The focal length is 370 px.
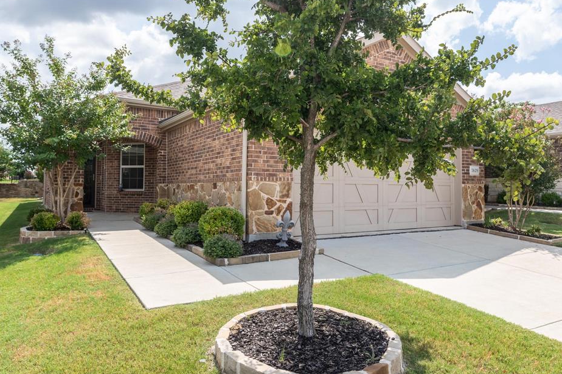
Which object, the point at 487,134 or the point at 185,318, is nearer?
the point at 487,134

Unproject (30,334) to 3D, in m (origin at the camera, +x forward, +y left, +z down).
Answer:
(3.68, 2.45, 1.44)

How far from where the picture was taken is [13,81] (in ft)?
31.3

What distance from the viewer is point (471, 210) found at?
10640 millimetres

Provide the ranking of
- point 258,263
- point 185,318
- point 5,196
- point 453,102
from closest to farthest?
point 453,102 < point 185,318 < point 258,263 < point 5,196

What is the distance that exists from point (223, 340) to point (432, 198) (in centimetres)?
857

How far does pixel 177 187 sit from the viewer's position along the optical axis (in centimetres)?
1185

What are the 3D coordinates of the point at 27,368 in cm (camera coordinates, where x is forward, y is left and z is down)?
(304, 204, 146)

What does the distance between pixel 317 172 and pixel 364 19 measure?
5.08 metres

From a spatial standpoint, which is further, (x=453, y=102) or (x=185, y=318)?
(x=185, y=318)

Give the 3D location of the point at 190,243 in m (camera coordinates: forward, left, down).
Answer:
(7.71, 1.86, 1.17)

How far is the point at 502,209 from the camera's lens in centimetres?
1524

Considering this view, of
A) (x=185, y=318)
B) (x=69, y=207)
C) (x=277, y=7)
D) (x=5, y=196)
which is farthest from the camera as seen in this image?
(x=5, y=196)

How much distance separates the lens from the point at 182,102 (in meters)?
3.60

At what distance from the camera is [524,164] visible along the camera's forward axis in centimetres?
278

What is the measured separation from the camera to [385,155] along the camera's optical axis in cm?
281

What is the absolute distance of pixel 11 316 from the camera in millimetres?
4174

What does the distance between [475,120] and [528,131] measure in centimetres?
43

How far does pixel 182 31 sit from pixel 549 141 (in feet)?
27.1

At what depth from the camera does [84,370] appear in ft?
9.72

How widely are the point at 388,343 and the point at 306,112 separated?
83.4 inches

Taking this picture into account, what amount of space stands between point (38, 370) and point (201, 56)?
2.94 metres

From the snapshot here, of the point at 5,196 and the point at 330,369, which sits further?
the point at 5,196
